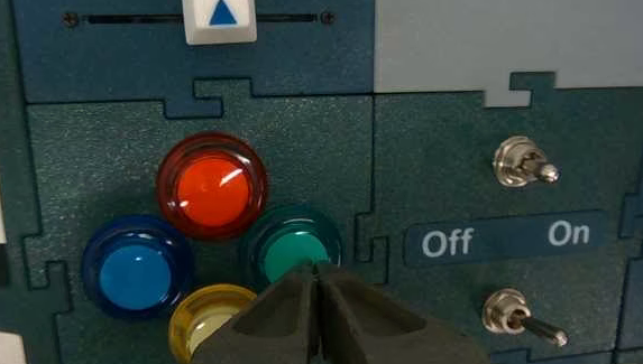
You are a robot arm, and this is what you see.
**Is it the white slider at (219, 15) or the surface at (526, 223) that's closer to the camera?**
the white slider at (219, 15)

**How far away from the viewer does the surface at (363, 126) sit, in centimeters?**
around 14.9 centimeters

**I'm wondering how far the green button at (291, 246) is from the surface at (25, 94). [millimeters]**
around 84 millimeters

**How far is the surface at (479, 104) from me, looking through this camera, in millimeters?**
around 157 millimeters

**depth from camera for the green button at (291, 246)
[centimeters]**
around 14.2 centimeters

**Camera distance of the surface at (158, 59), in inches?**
around 5.1 inches

